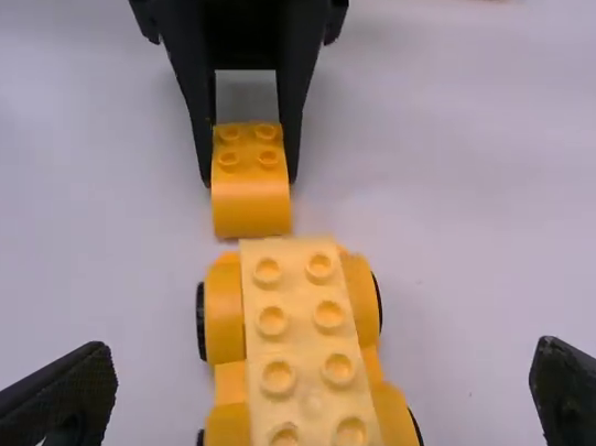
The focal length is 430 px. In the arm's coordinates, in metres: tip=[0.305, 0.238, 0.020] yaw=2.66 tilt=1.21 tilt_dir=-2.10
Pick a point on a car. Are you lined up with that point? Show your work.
Car: at (307, 378)
Going straight down, the gripper lands at: (312, 396)
Offset right in the picture ≈ -0.001 m
Offset up in the picture ≈ 0.005 m
Picture right, in the arm's axes = (cos(yaw), sin(yaw)) = (cos(2.66), sin(2.66)) = (-0.886, 0.463)
Picture up, in the arm's axes = (-sin(yaw), cos(yaw)) = (-0.463, -0.886)
Move = offset right × picture right + offset up × picture up = -0.001 × (-0.886, 0.463) + 0.005 × (-0.463, -0.886) = (-0.001, -0.005) m
Target = tip + move = (0.305, 0.238) + (-0.001, -0.005) = (0.304, 0.233) m
Distance to move = √((-0.001)² + (-0.005)²) = 0.005 m
Lined up (within 0.02 m)? 0.005 < 0.02, so yes
